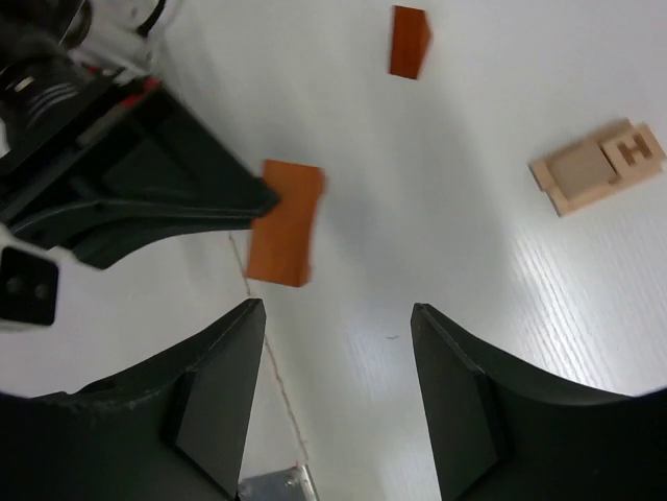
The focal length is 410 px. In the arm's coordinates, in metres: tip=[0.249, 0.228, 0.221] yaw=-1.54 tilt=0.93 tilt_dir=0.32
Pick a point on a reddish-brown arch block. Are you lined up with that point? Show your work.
Reddish-brown arch block: pixel (411, 41)
Spot straight below the gripper: (429, 283)
Gap right in the picture ≈ -0.009 m
Gap up in the picture ≈ 0.210 m
Picture right, in the arm's axes = (cos(yaw), sin(yaw)) = (cos(-1.54), sin(-1.54)) = (0.031, -1.000)
Picture up, in the arm's axes = (-sin(yaw), cos(yaw)) = (1.000, 0.031)
Move = gap right × picture right + gap up × picture up = -0.009 × (0.031, -1.000) + 0.210 × (1.000, 0.031) = (0.210, 0.016) m
Goal = tip + move = (0.249, 0.228) + (0.210, 0.016) = (0.459, 0.244) m
Distance to move = √(0.210² + 0.016²) = 0.211 m
Lined up (within 0.02 m)? 0.211 ≥ 0.02, so no
